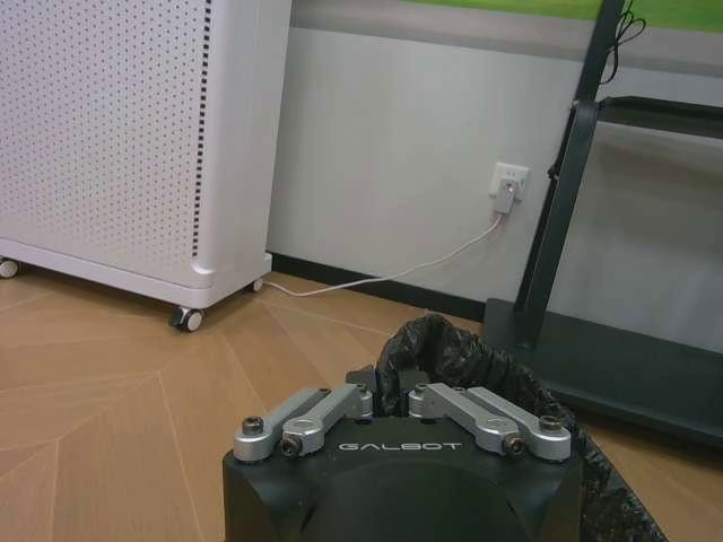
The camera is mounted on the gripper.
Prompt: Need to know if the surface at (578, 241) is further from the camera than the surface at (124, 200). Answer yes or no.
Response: yes

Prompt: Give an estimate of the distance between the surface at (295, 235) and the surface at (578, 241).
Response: approx. 78.1cm

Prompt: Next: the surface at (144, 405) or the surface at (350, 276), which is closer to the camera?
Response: the surface at (144, 405)

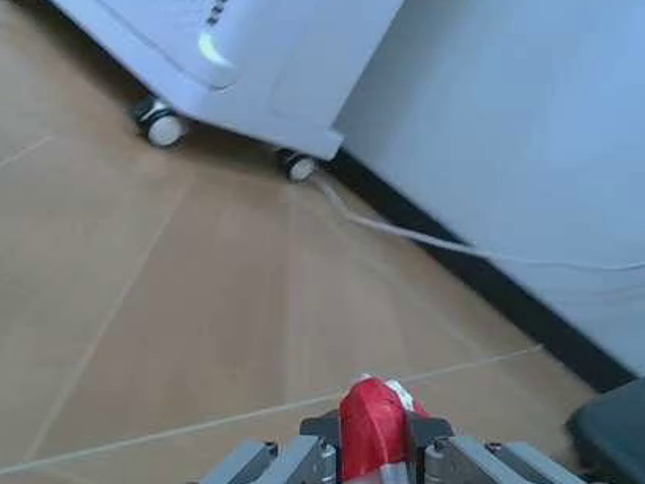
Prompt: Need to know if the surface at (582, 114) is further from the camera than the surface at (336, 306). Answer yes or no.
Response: yes

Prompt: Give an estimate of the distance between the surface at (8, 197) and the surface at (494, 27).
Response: approx. 83.8cm

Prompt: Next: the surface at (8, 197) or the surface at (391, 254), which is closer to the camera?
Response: the surface at (8, 197)

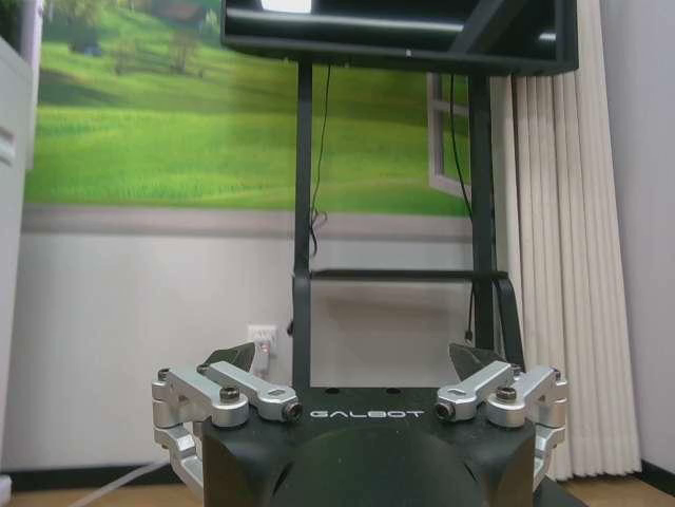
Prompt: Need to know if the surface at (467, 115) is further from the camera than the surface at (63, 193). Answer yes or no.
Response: yes

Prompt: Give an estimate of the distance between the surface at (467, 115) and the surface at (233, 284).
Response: approx. 92.5cm

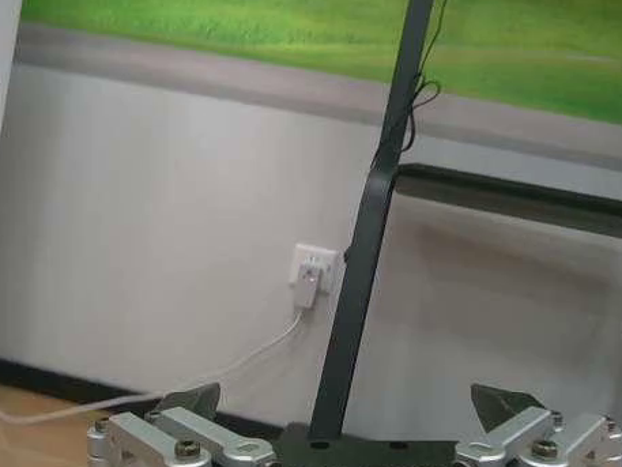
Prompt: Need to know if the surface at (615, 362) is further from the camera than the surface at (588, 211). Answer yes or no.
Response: yes

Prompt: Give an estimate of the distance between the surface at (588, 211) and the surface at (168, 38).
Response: approx. 85.6cm

